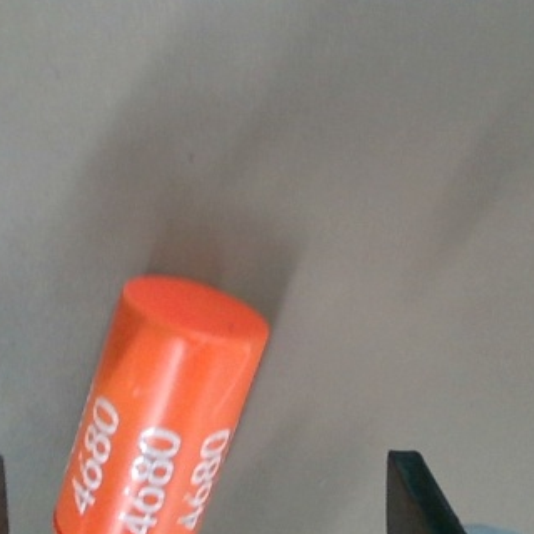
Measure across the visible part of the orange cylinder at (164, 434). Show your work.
True span: about 4.3 cm
Endpoints: (85, 407), (224, 455)
Span in the image = sqrt((224 - 85)^2 + (455 - 407)^2) = 147 px
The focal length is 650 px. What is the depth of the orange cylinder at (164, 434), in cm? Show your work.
Distance = focal length * true span / span in the image = 650 * 4.3 / 147 = 19.0 cm
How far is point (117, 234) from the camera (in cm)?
20.5
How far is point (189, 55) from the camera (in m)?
0.195
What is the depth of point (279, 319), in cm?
21.9
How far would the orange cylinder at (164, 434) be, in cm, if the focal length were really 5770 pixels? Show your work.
Distance = focal length * true span / span in the image = 5770 * 4.3 / 147 = 168.8 cm
